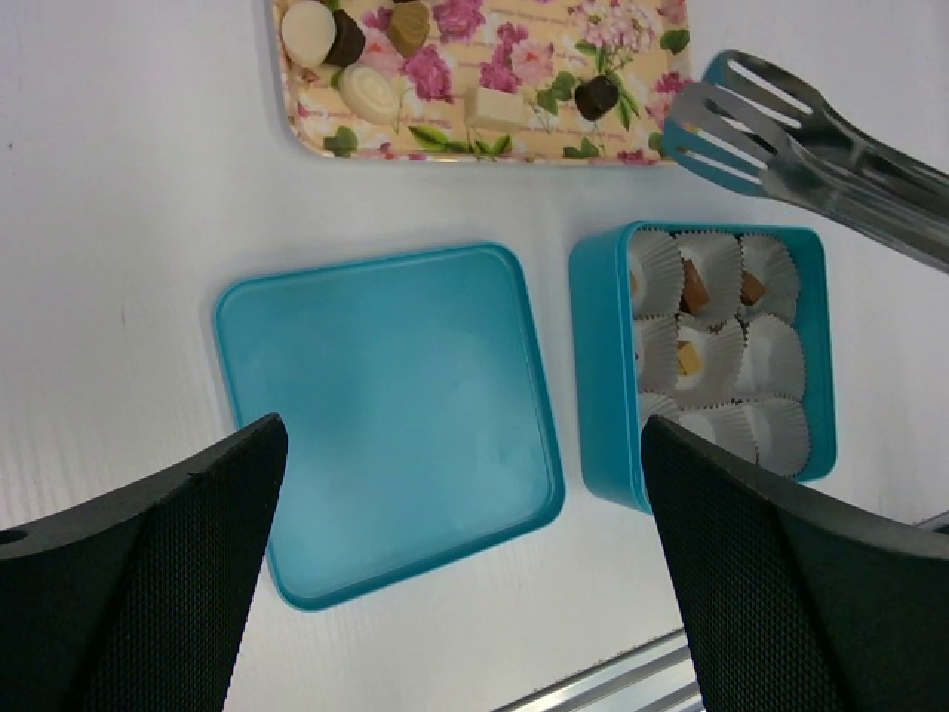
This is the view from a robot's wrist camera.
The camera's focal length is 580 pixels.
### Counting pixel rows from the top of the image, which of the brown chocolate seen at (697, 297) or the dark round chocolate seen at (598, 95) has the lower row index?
The dark round chocolate

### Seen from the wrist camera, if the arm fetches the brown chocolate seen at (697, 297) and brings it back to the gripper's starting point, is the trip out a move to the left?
No

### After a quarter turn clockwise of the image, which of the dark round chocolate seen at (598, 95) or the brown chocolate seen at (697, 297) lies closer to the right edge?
The dark round chocolate

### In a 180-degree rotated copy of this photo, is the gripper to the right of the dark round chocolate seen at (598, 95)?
Yes

